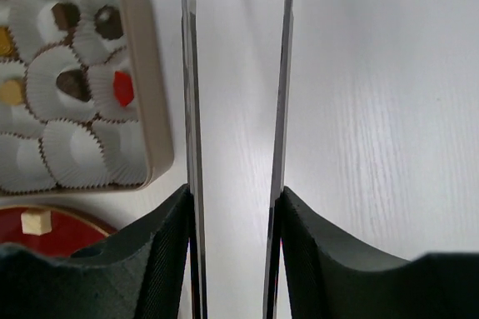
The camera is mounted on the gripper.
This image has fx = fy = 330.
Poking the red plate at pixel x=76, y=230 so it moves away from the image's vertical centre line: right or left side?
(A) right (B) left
A
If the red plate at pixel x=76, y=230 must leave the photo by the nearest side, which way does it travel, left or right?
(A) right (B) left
B
